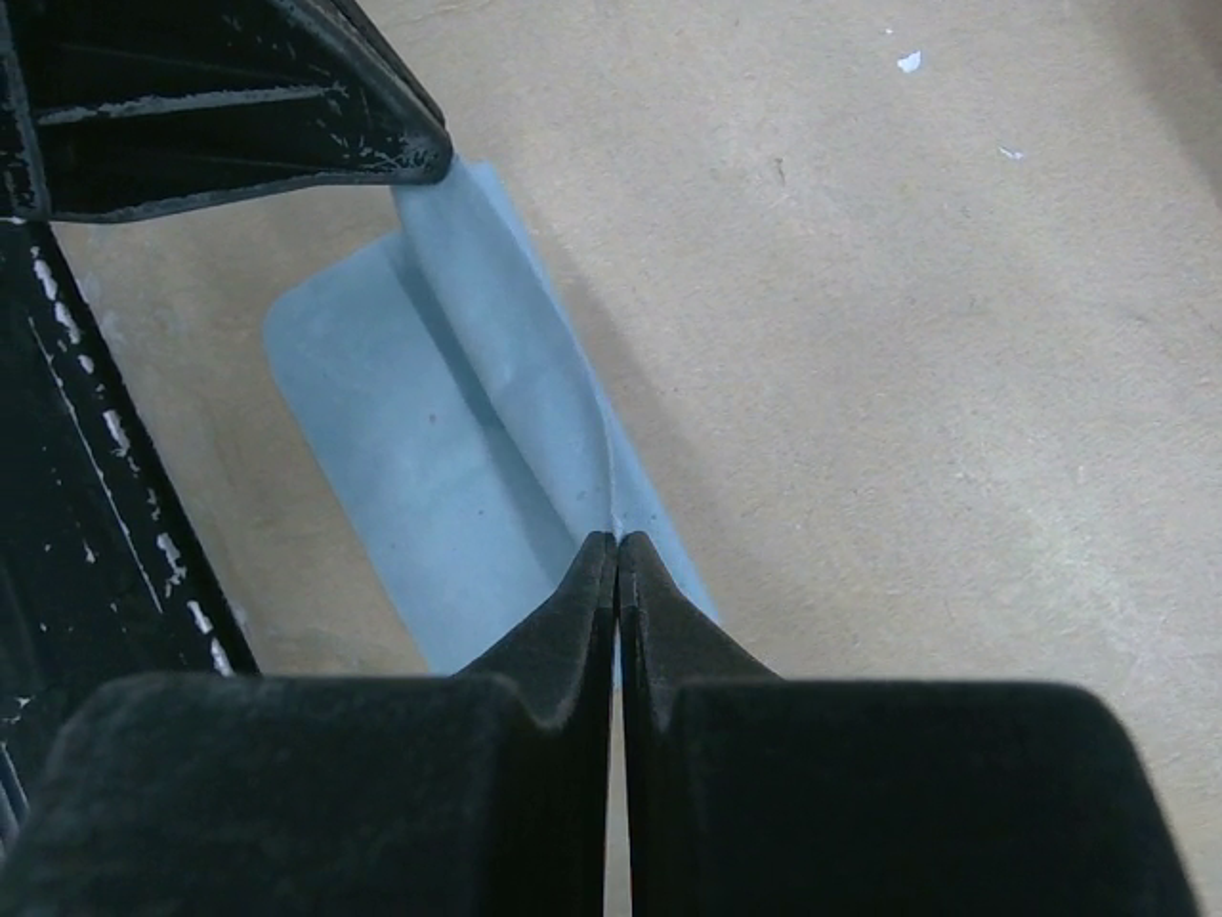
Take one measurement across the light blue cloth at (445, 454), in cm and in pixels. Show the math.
Physical span ~ 7.5 cm
Edges: (344, 506), (596, 379)
Apparent span = sqrt((596 - 344)**2 + (506 - 379)**2) = 282 px
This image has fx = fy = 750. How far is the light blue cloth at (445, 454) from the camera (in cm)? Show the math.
Distance = focal length * physical span / apparent span = 750 * 7.5 / 282 = 19.9 cm
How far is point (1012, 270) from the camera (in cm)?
19.2
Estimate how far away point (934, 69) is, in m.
0.201
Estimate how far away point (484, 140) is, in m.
0.208
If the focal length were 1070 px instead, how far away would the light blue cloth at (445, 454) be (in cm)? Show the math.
Distance = focal length * physical span / apparent span = 1070 * 7.5 / 282 = 28.5 cm
